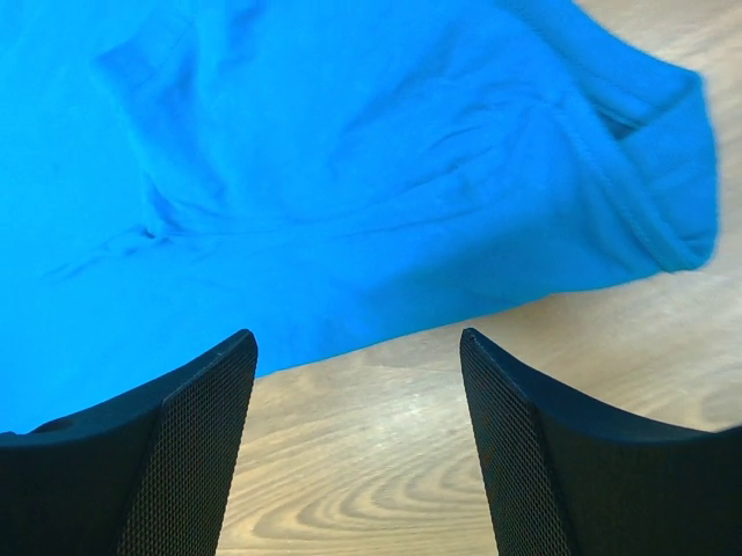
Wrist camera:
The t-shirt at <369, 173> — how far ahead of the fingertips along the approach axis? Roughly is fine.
around 3 inches
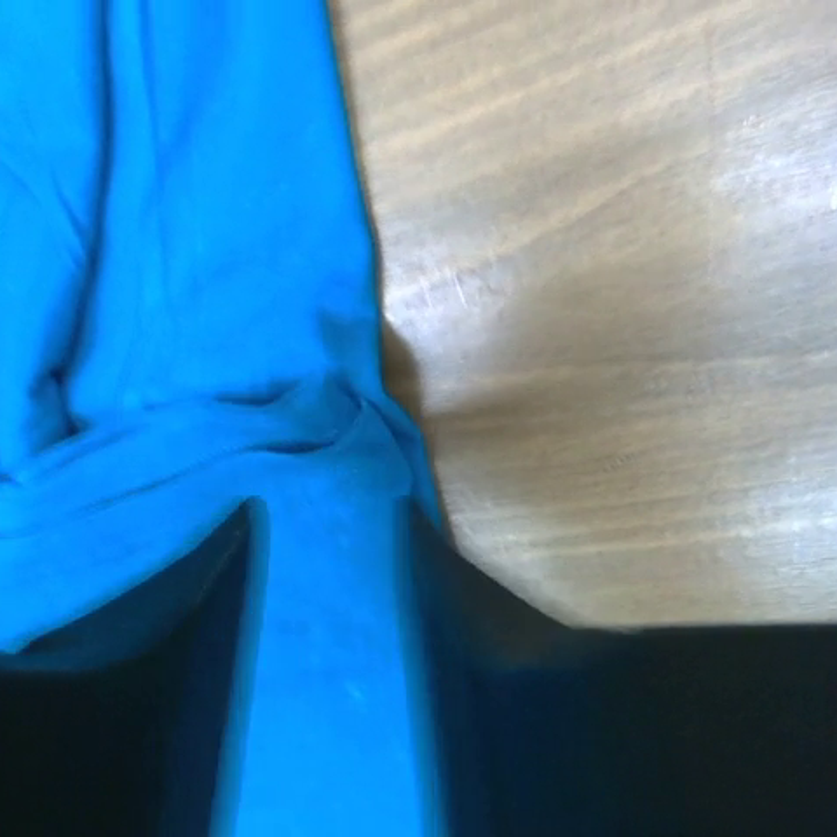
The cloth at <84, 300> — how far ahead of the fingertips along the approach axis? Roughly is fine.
around 3 inches
